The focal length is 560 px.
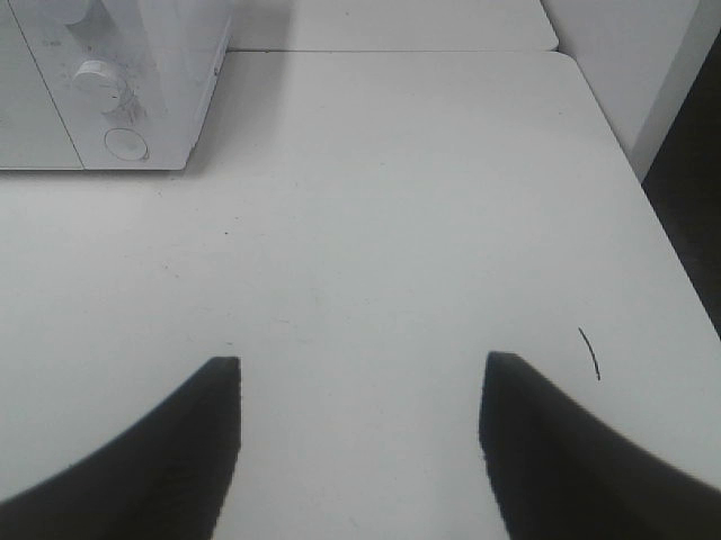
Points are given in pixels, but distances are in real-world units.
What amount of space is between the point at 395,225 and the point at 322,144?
13.4 centimetres

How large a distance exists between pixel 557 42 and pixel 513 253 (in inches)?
14.74

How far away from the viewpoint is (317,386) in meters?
0.395

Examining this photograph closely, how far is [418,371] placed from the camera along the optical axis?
403 millimetres

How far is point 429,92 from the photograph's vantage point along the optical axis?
64.0cm

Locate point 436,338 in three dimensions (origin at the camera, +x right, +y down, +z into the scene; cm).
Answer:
(5.7, 6.7, 42.2)

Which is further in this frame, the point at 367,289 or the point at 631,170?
the point at 631,170

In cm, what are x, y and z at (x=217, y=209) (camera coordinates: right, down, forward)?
(-12.9, -3.6, 51.1)

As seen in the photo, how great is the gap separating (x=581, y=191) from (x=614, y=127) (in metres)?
0.113

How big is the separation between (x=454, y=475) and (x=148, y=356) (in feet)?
0.751

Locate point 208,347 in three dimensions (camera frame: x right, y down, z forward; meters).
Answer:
(-0.112, 0.072, 0.416)

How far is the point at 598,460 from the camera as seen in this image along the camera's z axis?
0.077 m

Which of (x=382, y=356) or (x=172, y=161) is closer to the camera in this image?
(x=382, y=356)

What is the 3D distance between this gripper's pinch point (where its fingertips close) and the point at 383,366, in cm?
29.1

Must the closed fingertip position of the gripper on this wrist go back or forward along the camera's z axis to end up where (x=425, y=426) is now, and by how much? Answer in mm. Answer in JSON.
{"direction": "forward", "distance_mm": 256}

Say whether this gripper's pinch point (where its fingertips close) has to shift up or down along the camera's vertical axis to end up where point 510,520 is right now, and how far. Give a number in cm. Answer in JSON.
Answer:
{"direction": "down", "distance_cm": 1.9}

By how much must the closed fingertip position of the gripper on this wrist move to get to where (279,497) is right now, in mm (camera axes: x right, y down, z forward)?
(-49, 120, 225)

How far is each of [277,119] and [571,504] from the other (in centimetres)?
56.5

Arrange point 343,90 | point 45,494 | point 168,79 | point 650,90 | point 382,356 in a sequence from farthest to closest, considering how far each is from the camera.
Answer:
point 343,90, point 650,90, point 168,79, point 382,356, point 45,494

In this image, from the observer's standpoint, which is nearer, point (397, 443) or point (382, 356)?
point (397, 443)

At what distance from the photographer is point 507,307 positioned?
1.448ft

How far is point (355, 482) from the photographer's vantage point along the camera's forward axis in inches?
13.84

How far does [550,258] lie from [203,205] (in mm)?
309

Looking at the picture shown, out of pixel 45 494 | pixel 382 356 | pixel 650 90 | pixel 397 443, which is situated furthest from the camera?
pixel 650 90

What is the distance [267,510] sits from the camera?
1.118ft

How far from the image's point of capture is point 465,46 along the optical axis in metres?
0.708

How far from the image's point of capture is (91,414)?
0.380 metres
